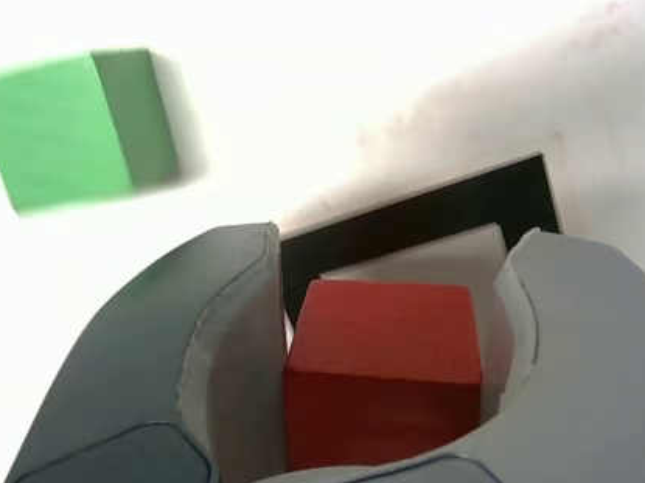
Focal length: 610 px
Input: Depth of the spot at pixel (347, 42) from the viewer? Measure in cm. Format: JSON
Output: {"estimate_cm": 19.0}
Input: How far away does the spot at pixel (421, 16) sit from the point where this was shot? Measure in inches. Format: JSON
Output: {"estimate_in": 7.3}
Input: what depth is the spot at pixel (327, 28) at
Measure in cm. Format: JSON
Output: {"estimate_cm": 18.9}
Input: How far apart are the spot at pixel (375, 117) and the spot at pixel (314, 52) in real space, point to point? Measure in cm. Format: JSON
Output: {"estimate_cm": 2.7}
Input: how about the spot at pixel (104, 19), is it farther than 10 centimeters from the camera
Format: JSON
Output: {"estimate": true}
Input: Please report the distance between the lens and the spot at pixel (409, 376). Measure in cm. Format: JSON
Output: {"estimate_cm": 11.7}
